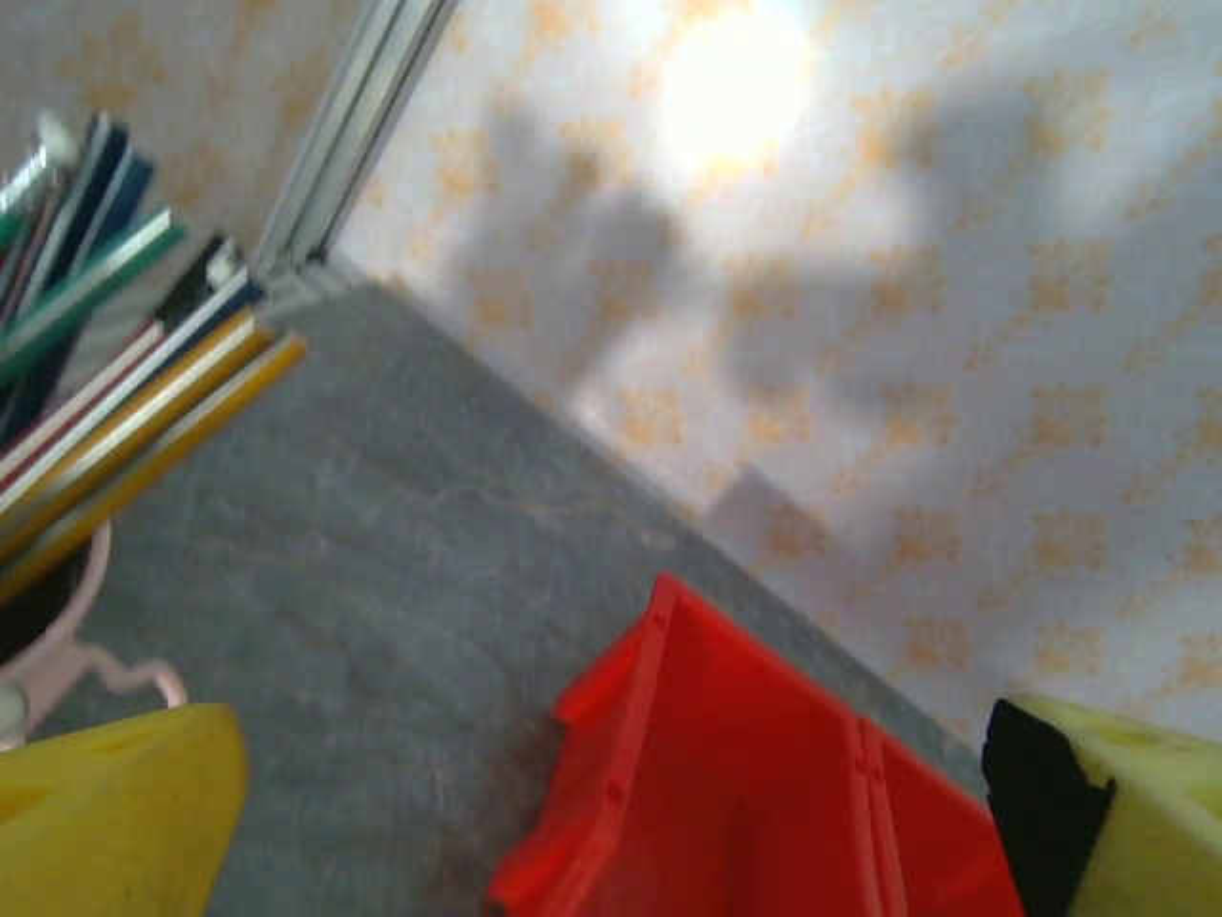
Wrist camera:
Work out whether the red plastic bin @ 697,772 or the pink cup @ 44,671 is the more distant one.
The red plastic bin
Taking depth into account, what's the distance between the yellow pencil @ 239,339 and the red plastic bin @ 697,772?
~31.5 centimetres
